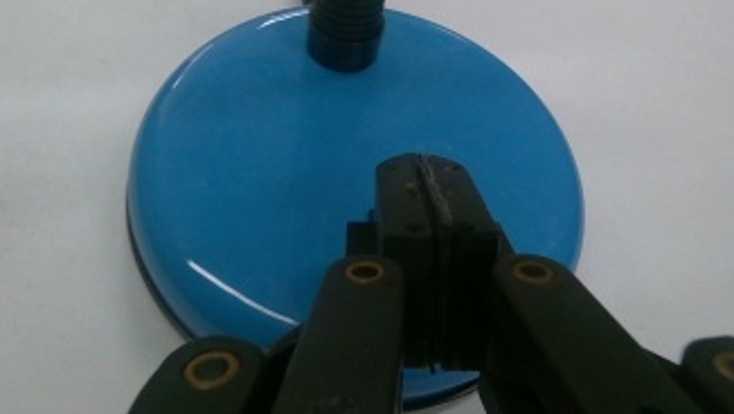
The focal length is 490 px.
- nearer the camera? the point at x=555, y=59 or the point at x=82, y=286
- the point at x=82, y=286
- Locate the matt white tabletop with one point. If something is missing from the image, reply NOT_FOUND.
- x=701, y=64
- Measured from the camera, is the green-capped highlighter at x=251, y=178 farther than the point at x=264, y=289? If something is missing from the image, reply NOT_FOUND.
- NOT_FOUND
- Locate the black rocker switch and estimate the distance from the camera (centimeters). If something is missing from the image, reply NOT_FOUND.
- NOT_FOUND
